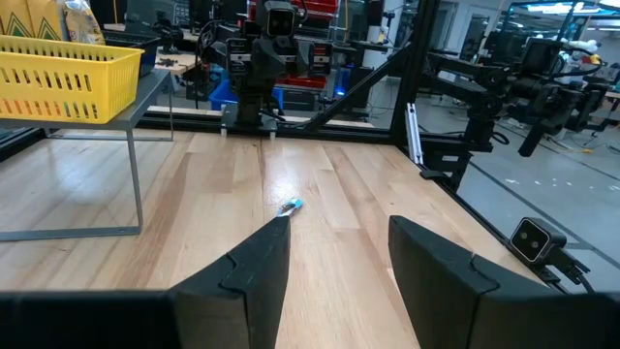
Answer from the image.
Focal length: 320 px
**Question:** How far does the TCP still need to travel forward to reach the level of the yellow basket near (x=68, y=80)? (Unit: centimeters) Use a full sentence.
**Answer:** The gripper's remaining advance to be level with the yellow basket near (x=68, y=80) is 17 cm.

**Question:** Determine the left-right offset of the yellow basket near (x=68, y=80) from the fingertips. (Unit: centimeters) Use a full sentence.
**Answer:** The left-right offset of the yellow basket near (x=68, y=80) with respect to the end effector is 21 cm left.

**Question:** In the tool frame, what's the up-or-down component of the offset to the yellow basket near (x=68, y=80) from the tool axis? (Unit: centimeters) Use a full sentence.
**Answer:** In end-effector coordinates, the vertical delta from the gripper's pointing axis to the yellow basket near (x=68, y=80) is 4 cm up.

